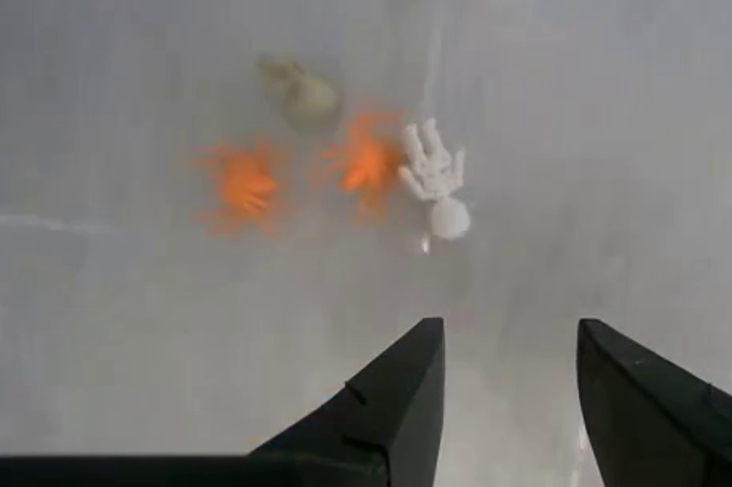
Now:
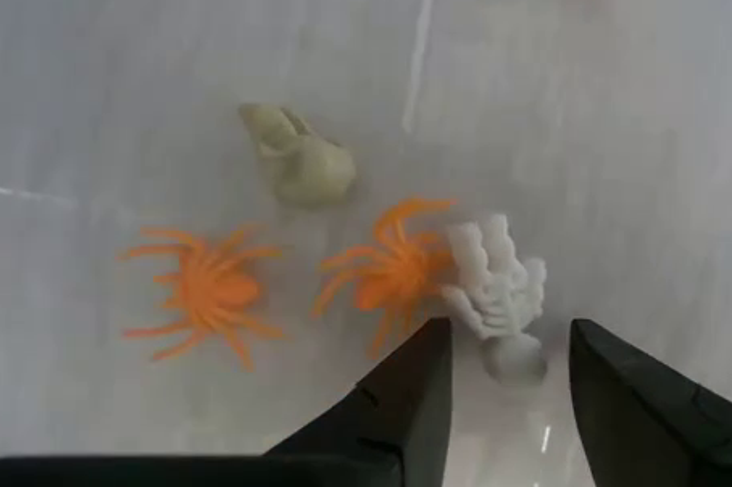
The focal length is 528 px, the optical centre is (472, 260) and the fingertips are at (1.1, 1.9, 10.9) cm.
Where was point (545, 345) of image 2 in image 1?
[475, 213]
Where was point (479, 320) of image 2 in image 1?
[419, 187]
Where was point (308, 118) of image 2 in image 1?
[303, 63]
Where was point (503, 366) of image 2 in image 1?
[441, 219]
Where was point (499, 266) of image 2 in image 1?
[431, 152]
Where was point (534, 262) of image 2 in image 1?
[459, 152]
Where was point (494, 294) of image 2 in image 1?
[428, 169]
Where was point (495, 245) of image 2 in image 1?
[429, 138]
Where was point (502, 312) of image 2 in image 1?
[434, 181]
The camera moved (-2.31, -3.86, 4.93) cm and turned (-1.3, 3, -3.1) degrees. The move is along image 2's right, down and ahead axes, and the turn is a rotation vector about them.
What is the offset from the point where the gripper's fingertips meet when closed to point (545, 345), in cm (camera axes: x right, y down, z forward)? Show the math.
Match in image 1: (475, 213)
Lens distortion: small
Corrected for the turn = (475, 213) rotated by (1.3, -3, 3.1) degrees = (450, 200)
Parallax in y = 200 − 345 = -145 px
Pixels from centre = 200 − 260 = -60 px
Depth = (focal length × move down − pixels from centre × move ahead) / parallax = (528 × (-3.86) − (-60) × 4.93) / (-145) = (-2038.08 − (-295.8)) / (-145) = -1742.28 / (-145) = 12.0 cm
Right of the camera = (x − centre x) × depth / focal length = (545 − 472) × 12.0 / 528 = 1.7 cm
Down from the camera = (y − centre y) × depth / focal length = (345 − 260) × 12.0 / 528 = 1.9 cm
Offset = (right, down, depth) − fingertips = (1.7, 1.9, 12.0) − (1.1, 1.9, 10.9) = (0.6, 0.0, 1.1) cm
Would closing now pinch that exact spot? maybe
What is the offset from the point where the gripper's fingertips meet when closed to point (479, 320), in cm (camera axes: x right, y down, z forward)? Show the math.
Match in image 1: (419, 187)
Lens distortion: small
Corrected for the turn = (419, 187) rotated by (1.3, -3, 3.1) degrees = (395, 171)
Parallax in y = 171 − 320 = -149 px
Pixels from centre = 171 − 260 = -89 px
Depth = (focal length × move down − pixels from centre × move ahead) / parallax = (528 × (-3.86) − (-89) × 4.93) / (-149) = (-2038.08 − (-438.77)) / (-149) = -1599.31 / (-149) = 10.7 cm
Right of the camera = (x − centre x) × depth / focal length = (479 − 472) × 10.7 / 528 = 0.1 cm
Down from the camera = (y − centre y) × depth / focal length = (320 − 260) × 10.7 / 528 = 1.2 cm
Offset = (right, down, depth) − fingertips = (0.1, 1.2, 10.7) − (1.1, 1.9, 10.9) = (-1.0, -0.7, -0.2) cm
Would closing now pinch that exact spot? yes
